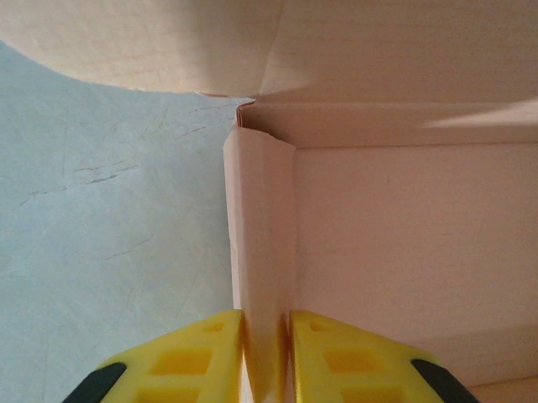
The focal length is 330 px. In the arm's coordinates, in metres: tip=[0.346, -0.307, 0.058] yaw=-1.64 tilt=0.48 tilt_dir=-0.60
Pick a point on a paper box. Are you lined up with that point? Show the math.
Paper box: pixel (382, 154)
Going straight down, the gripper lands at: (266, 327)
Gap right in the picture ≈ 0.048 m
Gap up in the picture ≈ 0.050 m
Picture right, in the arm's axes = (cos(yaw), sin(yaw)) = (cos(-1.64), sin(-1.64)) = (-0.069, -0.998)
Picture up, in the arm's axes = (-sin(yaw), cos(yaw)) = (0.998, -0.069)
Move = gap right × picture right + gap up × picture up = 0.048 × (-0.069, -0.998) + 0.050 × (0.998, -0.069) = (0.047, -0.051) m
New position = tip + move = (0.346, -0.307) + (0.047, -0.051) = (0.393, -0.358) m
Distance to move = √(0.047² + (-0.051)²) = 0.069 m
Lined up (within 0.02 m)? 0.069 ≥ 0.02, so no
